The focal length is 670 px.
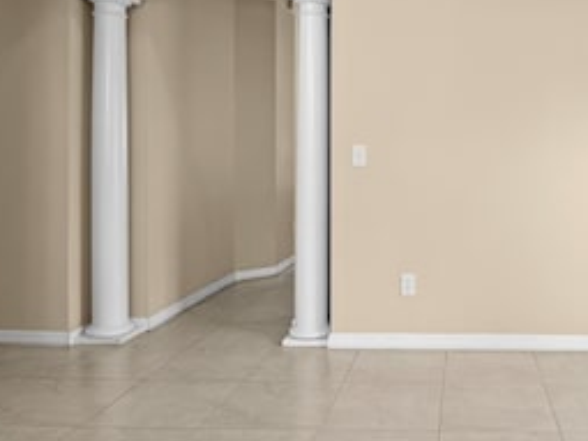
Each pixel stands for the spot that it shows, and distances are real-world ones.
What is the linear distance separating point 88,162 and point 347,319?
2001 mm

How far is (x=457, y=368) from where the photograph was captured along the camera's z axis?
3.84m

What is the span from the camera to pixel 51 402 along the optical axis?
3.80 meters

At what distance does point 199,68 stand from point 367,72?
1954mm

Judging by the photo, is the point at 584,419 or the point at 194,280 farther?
the point at 194,280

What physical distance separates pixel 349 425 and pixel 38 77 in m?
2.99

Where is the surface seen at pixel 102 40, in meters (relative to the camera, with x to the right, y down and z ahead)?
(-1.16, -1.16, 4.62)

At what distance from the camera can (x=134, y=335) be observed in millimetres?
4941

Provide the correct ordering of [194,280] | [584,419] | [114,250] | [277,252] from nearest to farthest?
[584,419] < [114,250] < [194,280] < [277,252]

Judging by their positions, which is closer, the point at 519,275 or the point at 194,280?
the point at 519,275

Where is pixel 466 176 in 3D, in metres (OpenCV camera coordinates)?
(1.07, -0.27, 4.04)

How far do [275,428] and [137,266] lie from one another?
2155 millimetres

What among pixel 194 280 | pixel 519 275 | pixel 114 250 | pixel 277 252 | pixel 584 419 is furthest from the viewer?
pixel 277 252

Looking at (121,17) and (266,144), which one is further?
(266,144)

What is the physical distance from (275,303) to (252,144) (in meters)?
1.68

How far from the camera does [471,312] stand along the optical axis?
4132mm

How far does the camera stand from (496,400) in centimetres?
332

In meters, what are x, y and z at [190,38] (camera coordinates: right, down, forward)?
(-0.76, -1.43, 5.46)

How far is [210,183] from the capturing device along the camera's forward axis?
19.6 ft

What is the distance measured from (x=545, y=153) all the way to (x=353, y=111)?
122 cm

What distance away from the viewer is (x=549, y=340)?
13.2ft

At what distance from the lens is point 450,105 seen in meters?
4.01

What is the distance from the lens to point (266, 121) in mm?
6703
